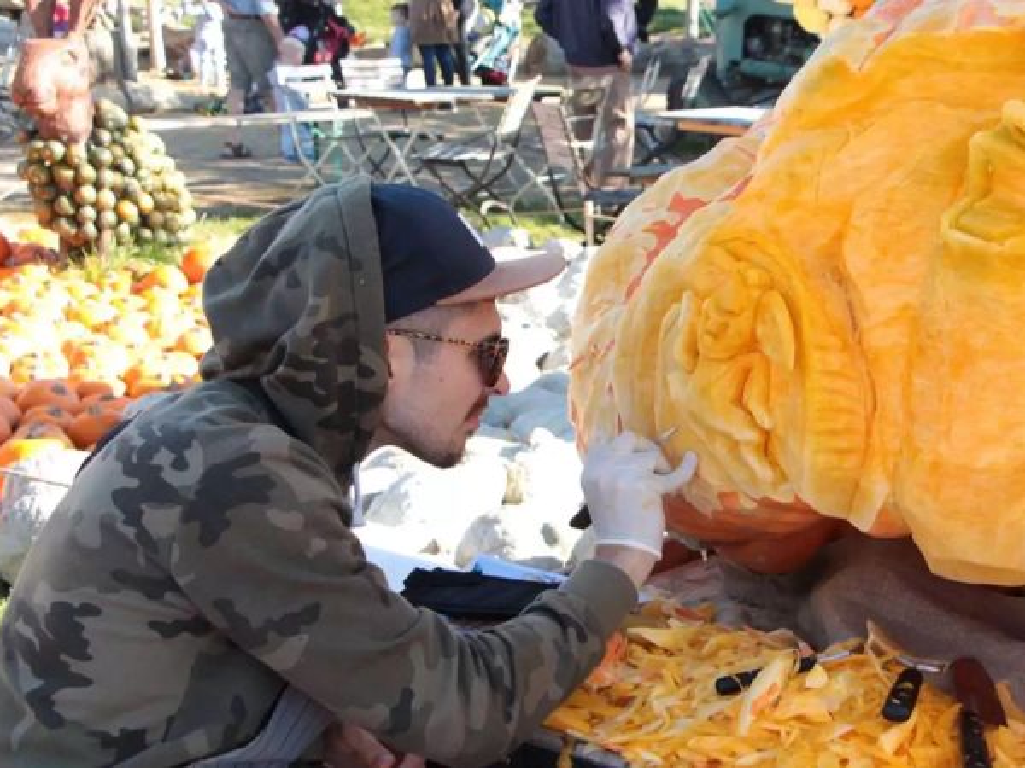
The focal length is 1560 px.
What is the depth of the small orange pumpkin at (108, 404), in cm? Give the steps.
Endpoints: (82, 400), (127, 405)
Real size: about 16.9 cm
Apparent size = sqrt((127 - 82)^2 + (405 - 400)^2) = 45 px
Depth = focal length * real size / apparent size = 1560 * 16.9 / 45 = 585.9 cm
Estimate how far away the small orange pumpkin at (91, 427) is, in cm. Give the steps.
Endpoints: (73, 445), (118, 402)
Real size: about 22.1 cm
Apparent size = sqrt((118 - 73)^2 + (445 - 402)^2) = 62 px
Depth = focal length * real size / apparent size = 1560 * 22.1 / 62 = 556.1 cm
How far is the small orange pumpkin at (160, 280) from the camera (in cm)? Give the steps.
Endpoints: (132, 284), (189, 283)
Real size: about 26.4 cm
Apparent size = sqrt((189 - 132)^2 + (284 - 283)^2) = 57 px
Depth = focal length * real size / apparent size = 1560 * 26.4 / 57 = 722.5 cm
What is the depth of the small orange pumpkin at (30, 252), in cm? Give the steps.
Endpoints: (10, 254), (59, 254)
Real size: about 25.5 cm
Apparent size = 59 - 10 = 49 px
Depth = focal length * real size / apparent size = 1560 * 25.5 / 49 = 811.8 cm
